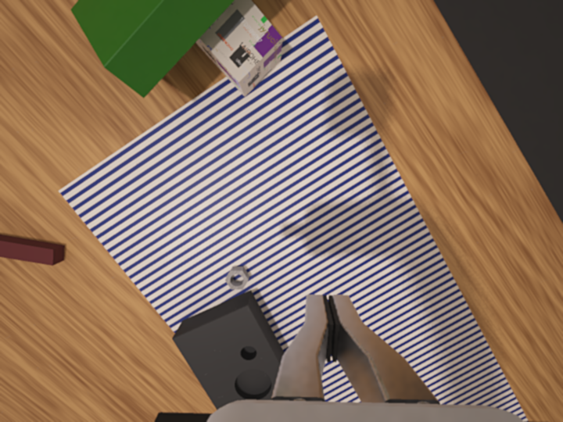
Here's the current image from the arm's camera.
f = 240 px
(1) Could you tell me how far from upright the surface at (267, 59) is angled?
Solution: ~1 degree
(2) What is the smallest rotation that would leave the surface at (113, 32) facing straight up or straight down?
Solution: ~36 degrees
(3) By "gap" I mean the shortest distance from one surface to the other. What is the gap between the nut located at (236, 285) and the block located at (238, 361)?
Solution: ~0.8 centimetres
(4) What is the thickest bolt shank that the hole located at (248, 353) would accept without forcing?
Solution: ~1.5 centimetres
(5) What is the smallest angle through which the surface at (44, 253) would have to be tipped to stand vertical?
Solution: ~90 degrees
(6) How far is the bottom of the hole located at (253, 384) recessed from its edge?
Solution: ~0.6 centimetres
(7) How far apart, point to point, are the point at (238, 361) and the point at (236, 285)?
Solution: ~7.0 centimetres
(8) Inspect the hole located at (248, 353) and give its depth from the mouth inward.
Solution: ~0.9 centimetres
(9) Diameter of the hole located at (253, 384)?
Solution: ~3.6 centimetres
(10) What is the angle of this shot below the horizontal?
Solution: ~79 degrees
